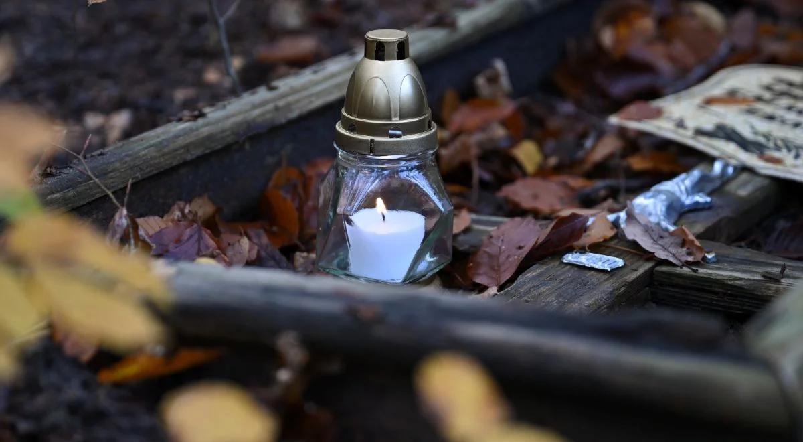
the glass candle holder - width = 0.08 meters
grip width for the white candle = 0.05 meters
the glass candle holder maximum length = 0.17 meters
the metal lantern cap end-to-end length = 0.08 meters
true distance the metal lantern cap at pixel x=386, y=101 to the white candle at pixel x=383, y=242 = 0.10 meters
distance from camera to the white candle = 0.92 meters
